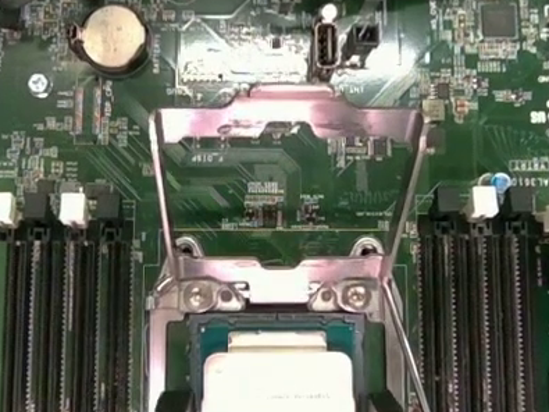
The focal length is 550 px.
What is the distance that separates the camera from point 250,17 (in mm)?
174

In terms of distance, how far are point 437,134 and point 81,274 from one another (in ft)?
0.384

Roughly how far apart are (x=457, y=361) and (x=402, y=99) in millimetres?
81

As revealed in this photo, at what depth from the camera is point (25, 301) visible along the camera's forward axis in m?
0.161

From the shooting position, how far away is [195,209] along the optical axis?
16.9cm

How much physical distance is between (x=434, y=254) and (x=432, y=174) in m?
0.025

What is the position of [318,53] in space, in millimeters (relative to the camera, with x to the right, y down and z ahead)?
(13, -46, 165)

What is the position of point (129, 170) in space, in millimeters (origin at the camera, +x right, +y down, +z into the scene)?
(-45, -11, 169)

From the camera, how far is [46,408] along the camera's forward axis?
161 mm

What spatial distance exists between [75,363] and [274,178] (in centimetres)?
8.1

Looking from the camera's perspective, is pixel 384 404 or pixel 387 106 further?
pixel 387 106

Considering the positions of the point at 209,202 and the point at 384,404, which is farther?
the point at 209,202

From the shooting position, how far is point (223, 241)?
16.9cm

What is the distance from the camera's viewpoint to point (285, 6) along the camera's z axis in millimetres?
175

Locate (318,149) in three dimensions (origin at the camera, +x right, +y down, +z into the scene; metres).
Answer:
(0.014, -0.018, 0.172)

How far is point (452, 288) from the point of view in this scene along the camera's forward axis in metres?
0.169

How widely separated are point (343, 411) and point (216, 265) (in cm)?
5.4

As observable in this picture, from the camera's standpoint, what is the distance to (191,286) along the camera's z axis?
0.532 feet

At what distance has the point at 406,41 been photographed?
17.6 centimetres

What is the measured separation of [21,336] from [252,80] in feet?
0.342
